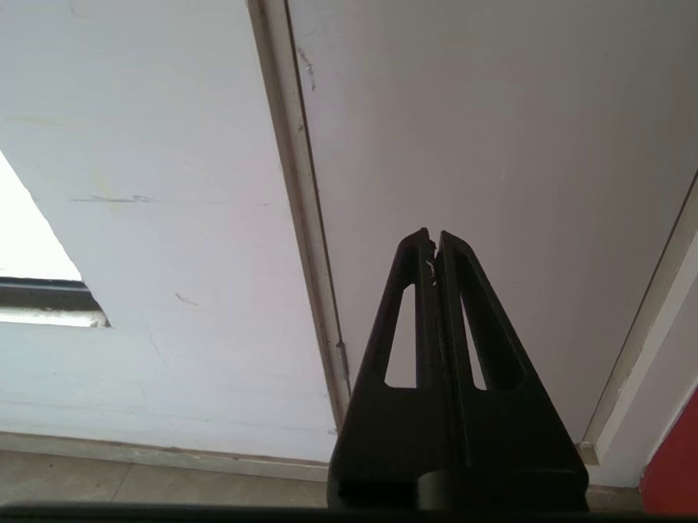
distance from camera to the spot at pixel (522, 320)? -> 711 millimeters
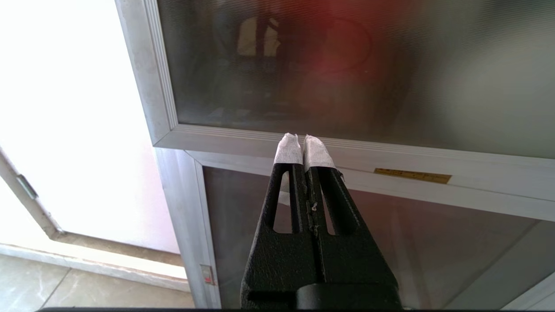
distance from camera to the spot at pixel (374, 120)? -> 359 millimeters
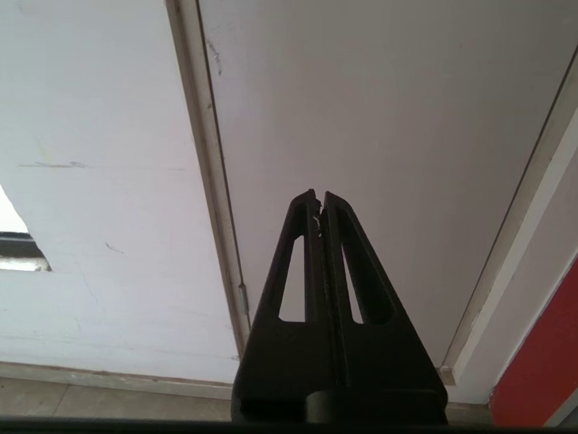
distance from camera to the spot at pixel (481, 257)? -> 690 millimeters
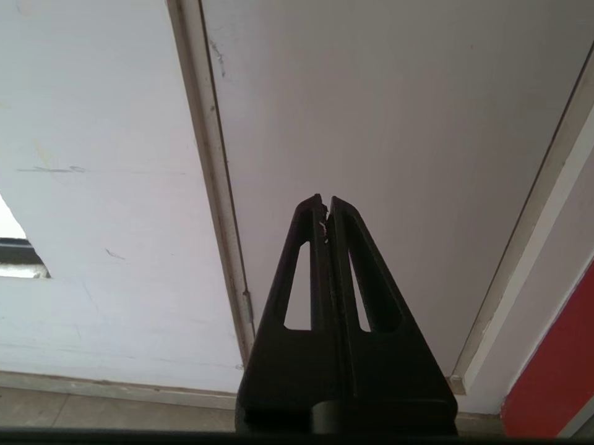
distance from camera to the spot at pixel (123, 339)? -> 978 millimeters
